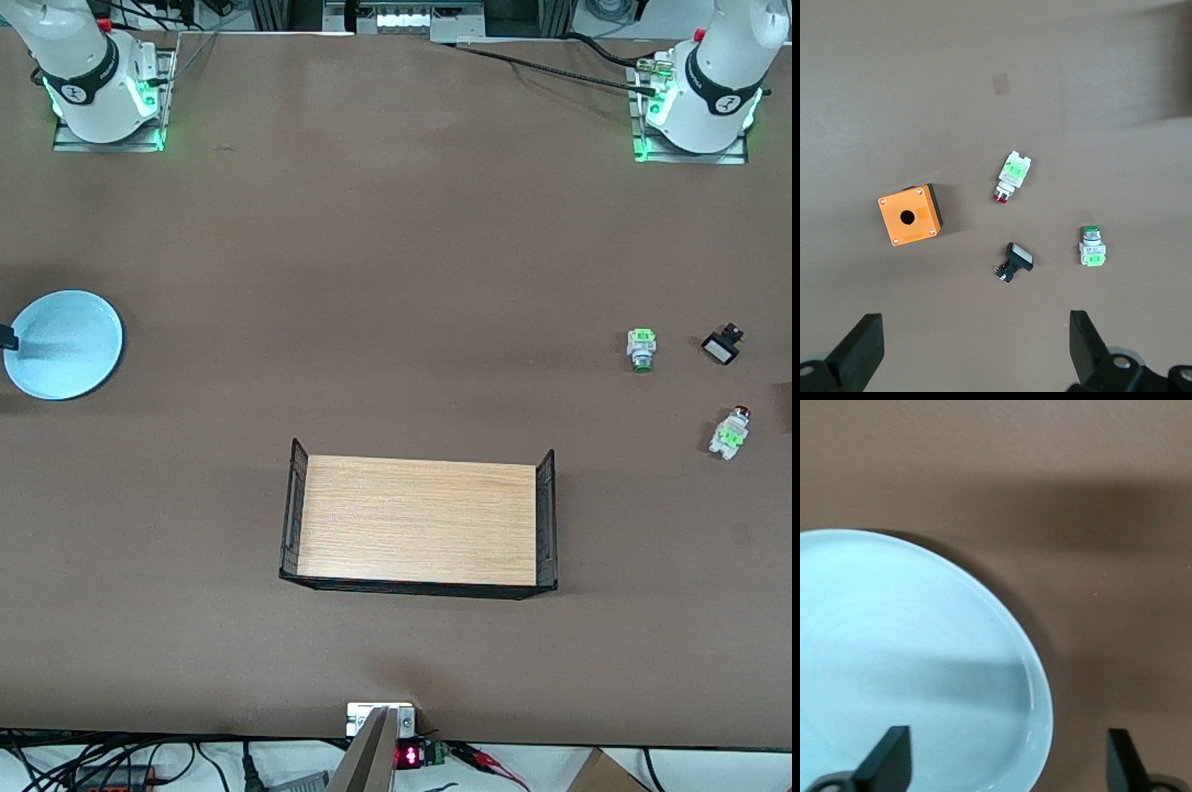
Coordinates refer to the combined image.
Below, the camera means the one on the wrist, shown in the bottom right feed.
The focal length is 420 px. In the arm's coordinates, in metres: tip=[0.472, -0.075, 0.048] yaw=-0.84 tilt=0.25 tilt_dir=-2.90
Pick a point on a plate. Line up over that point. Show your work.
Plate: pixel (854, 667)
Spot straight below the gripper: (1028, 680)
Error right in the image ≈ -0.096 m
Error up in the image ≈ 0.000 m
Image right, in the arm's axes = (cos(yaw), sin(yaw)) = (cos(-0.84), sin(-0.84)) = (0.667, -0.745)
Image up, in the arm's axes = (-sin(yaw), cos(yaw)) = (0.745, 0.667)
Move = error right · image right + error up · image up = -0.096 · (0.667, -0.745) + 0.000 · (0.745, 0.667) = (-0.064, 0.072) m
Target = tip + move = (0.472, -0.075) + (-0.064, 0.072) = (0.408, -0.003) m
Distance to move = √((-0.064)² + 0.072²) = 0.096 m
Lined up to begin with (within 0.02 m)? 0.096 ≥ 0.02, so no
